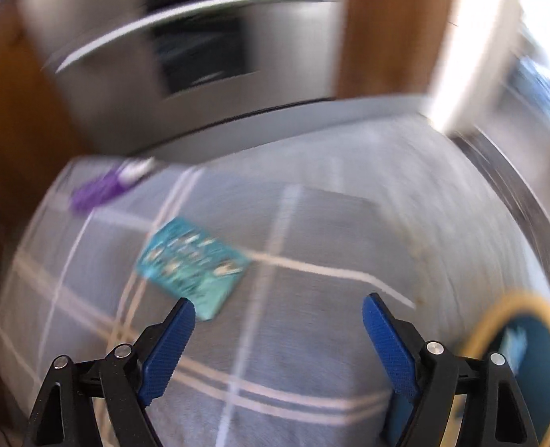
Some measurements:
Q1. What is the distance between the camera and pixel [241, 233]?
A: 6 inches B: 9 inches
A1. B

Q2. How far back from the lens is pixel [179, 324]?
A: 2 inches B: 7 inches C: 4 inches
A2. C

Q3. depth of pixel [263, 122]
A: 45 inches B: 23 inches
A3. B

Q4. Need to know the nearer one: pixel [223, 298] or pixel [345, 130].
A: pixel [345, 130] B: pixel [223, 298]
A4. B

